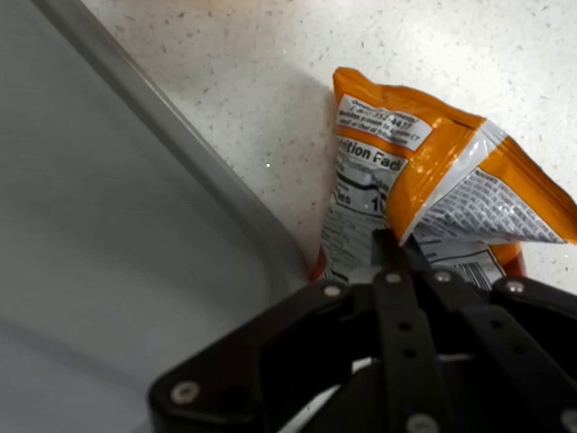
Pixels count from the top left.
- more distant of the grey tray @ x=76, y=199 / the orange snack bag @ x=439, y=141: the grey tray
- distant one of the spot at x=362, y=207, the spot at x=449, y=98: the spot at x=449, y=98
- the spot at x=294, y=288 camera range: 229 millimetres
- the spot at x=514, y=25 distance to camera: 209 millimetres
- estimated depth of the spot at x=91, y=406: 262 millimetres
